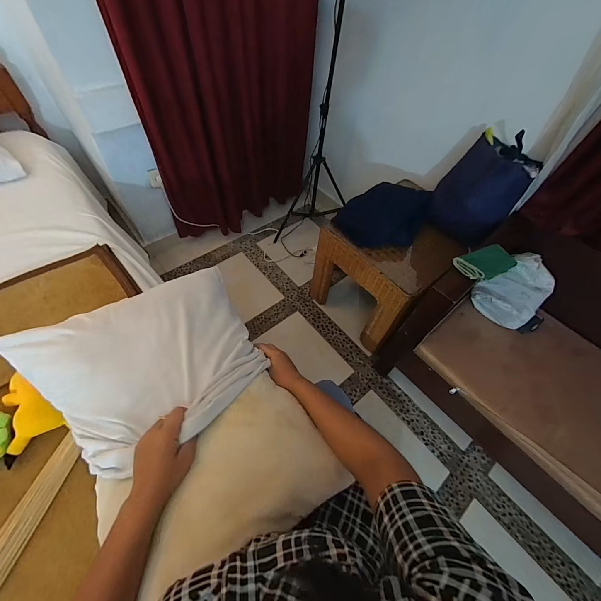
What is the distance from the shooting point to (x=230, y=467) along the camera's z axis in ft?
1.341

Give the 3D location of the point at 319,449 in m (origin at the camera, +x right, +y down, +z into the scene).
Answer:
(0.032, 0.251, 0.477)

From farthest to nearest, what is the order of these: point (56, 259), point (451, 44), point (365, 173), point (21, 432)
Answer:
point (365, 173) → point (451, 44) → point (56, 259) → point (21, 432)

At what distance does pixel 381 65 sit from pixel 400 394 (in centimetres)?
145.4

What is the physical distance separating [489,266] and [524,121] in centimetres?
59.9

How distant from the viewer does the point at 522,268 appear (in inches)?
38.26

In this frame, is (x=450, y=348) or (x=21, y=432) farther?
(x=450, y=348)

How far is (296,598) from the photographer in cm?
22.7

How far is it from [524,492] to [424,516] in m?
1.023

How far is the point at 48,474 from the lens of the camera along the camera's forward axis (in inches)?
20.92

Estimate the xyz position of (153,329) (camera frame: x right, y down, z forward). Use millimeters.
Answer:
(-281, 55, 545)

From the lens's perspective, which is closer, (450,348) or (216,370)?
(216,370)

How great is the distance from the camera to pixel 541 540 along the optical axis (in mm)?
934

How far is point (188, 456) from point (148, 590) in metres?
0.140

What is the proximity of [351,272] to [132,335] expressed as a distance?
2.576 ft

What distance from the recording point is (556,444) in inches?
36.66

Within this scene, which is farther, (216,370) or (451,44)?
(451,44)

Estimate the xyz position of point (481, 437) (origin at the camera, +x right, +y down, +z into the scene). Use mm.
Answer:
(592, 449, 931)

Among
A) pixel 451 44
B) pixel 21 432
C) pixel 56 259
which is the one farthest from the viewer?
pixel 451 44

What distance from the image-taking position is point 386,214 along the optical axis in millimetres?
1114

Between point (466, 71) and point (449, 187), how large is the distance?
18.66 inches

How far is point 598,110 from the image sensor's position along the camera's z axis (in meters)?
0.812

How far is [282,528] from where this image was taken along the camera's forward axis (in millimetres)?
396
